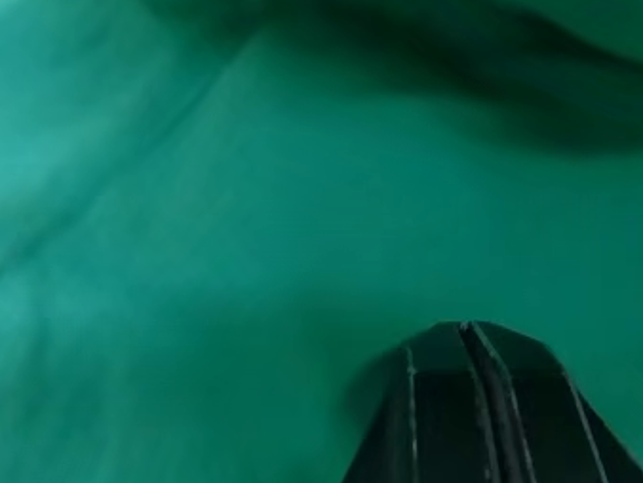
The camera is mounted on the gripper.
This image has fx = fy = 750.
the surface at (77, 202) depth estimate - 4.5 inches
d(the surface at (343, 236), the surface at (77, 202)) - 1.6 inches
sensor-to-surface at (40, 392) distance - 3.6 inches
